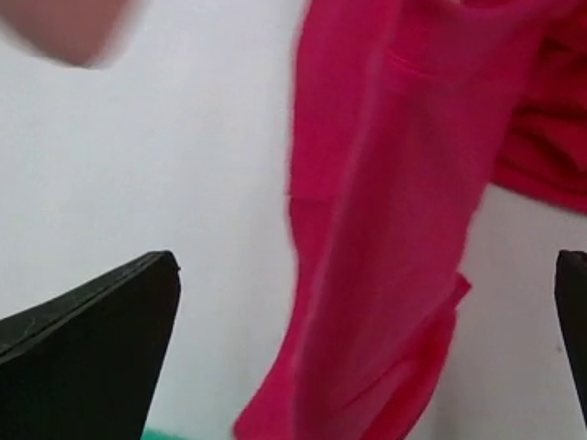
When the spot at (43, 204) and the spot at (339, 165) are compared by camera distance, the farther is the spot at (43, 204).
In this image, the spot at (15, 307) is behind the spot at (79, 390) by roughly 33.5 centimeters.
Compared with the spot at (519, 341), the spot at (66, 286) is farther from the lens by 13.8 centimeters.
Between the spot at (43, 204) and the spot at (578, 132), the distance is 33.6 centimeters.
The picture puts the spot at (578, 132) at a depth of 26.8 centimeters.
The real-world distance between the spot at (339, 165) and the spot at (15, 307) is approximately 25.6 centimeters.
